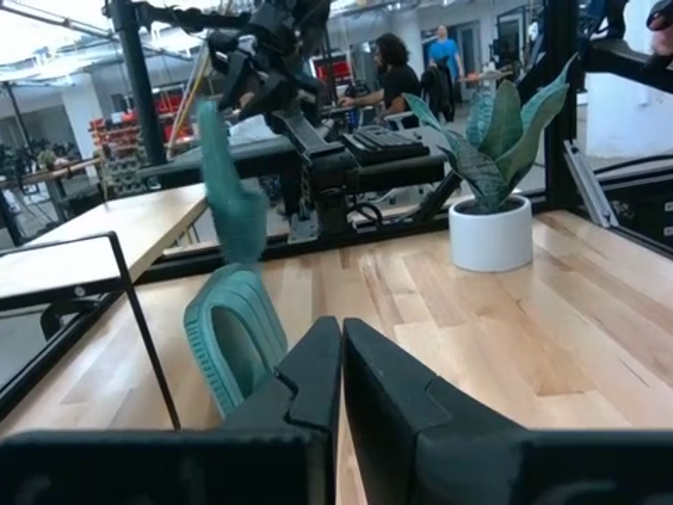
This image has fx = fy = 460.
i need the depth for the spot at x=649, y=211 71.0 centimetres
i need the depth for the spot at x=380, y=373 7.5 centimetres
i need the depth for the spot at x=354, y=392 8.7 centimetres
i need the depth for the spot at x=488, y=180 54.0 centimetres
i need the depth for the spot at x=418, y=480 5.7 centimetres
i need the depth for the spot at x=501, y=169 53.3 centimetres
